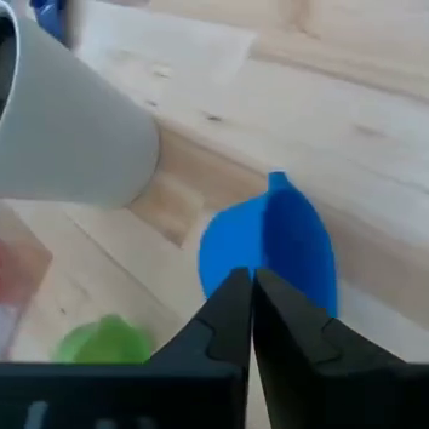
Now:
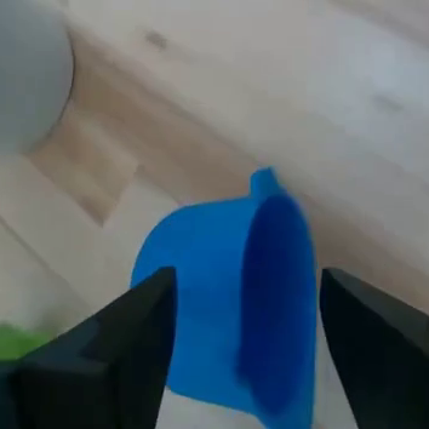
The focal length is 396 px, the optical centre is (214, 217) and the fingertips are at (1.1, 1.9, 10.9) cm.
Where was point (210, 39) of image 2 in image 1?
[249, 112]
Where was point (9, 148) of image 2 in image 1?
[116, 201]
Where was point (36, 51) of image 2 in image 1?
[137, 133]
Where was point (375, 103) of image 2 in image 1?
[356, 132]
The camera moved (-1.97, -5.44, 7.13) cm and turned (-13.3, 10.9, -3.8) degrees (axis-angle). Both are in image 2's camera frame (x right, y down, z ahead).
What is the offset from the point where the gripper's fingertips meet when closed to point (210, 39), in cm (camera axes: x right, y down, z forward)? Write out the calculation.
In image 1: (249, 112)
Lens distortion: small
With the camera's turn undone = (249, 112) rotated by (13.3, -10.9, 3.8) degrees = (184, 5)
Parallax in y = 5 - 39 = -34 px
Pixels from centre = 5 - 217 = -212 px
Depth = (focal length * move down - pixels from centre * move ahead) / parallax = (396 * (-5.44) - (-212) * 7.13) / (-34) = (-2154.24 - (-1511.56)) / (-34) = -642.68 / (-34) = 18.9 cm
Right of the camera = (x - centre x) * depth / focal length = (210 - 214) * 18.9 / 396 = -0.2 cm
Down from the camera = (y - centre y) * depth / focal length = (39 - 217) * 18.9 / 396 = -8.5 cm
Offset = (right, down, depth) - fingertips = (-0.2, -8.5, 18.9) - (1.1, 1.9, 10.9) = (-1.3, -10.4, 8.0) cm
Would closing now pinch that exact spot? no
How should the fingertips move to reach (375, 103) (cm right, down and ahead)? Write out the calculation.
In image 1: (356, 132)
Lens distortion: small
With the camera's turn undone = (356, 132) rotated by (13.3, -10.9, 3.8) degrees = (291, 44)
Parallax in x = 291 - 375 = -84 px
Pixels from centre = 291 - 214 = 77 px
Depth = (focal length * move right - pixels from centre * move ahead) / parallax = (396 * (-1.97) - 77 * 7.13) / (-84) = (-780.12 - 549.01) / (-84) = -1329.13 / (-84) = 15.8 cm
Right of the camera = (x - centre x) * depth / focal length = (375 - 214) * 15.8 / 396 = 6.4 cm
Down from the camera = (y - centre y) * depth / focal length = (103 - 217) * 15.8 / 396 = -4.5 cm
Offset = (right, down, depth) - fingertips = (6.4, -4.5, 15.8) - (1.1, 1.9, 10.9) = (5.3, -6.4, 4.9) cm
Would closing now pinch that exact spot? no
